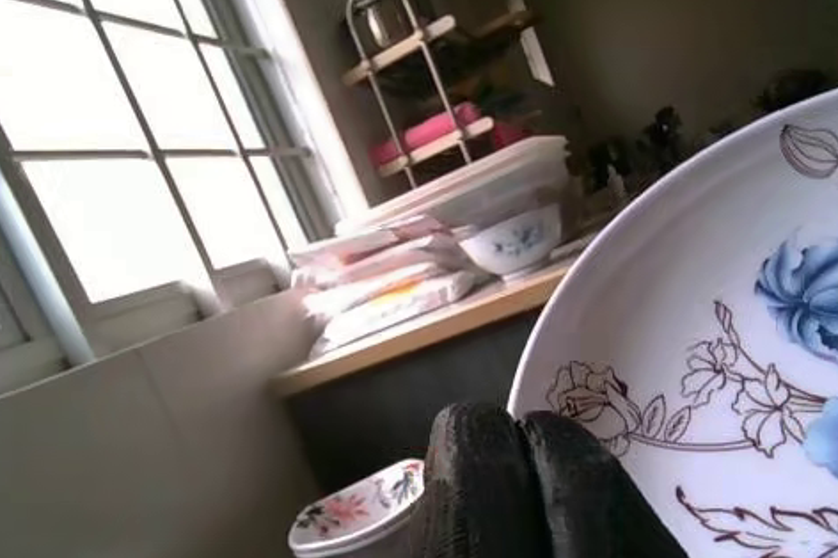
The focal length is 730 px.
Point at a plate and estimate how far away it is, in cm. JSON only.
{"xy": [792, 338], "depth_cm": 14.6}
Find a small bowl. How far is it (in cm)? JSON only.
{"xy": [512, 246], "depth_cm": 74.6}
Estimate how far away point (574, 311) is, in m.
0.134
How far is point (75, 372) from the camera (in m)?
0.565
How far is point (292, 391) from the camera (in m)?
0.790
